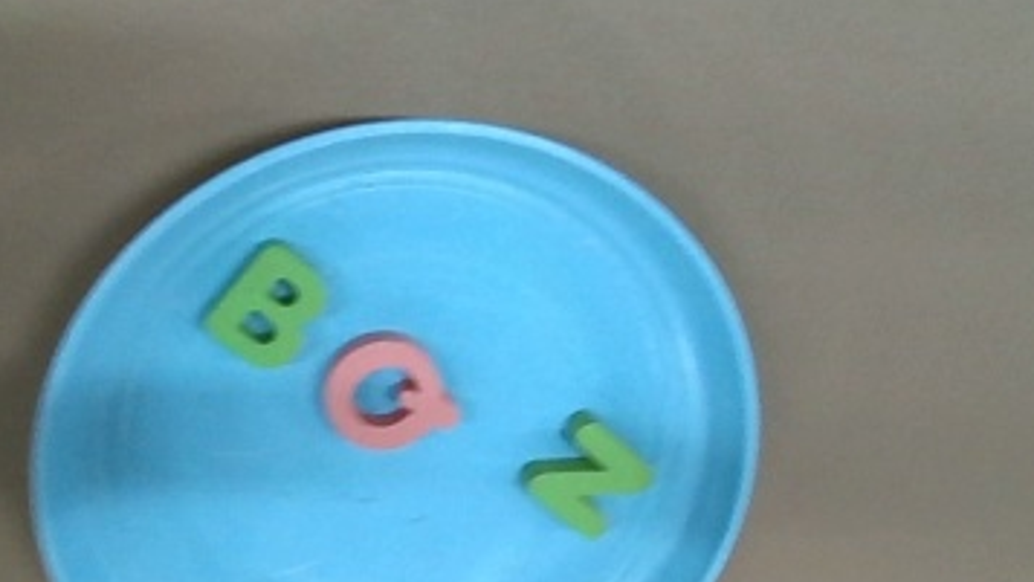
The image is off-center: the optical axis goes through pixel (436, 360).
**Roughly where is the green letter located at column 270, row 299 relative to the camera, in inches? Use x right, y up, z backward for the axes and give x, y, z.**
(-1.7, 0.6, -11.6)

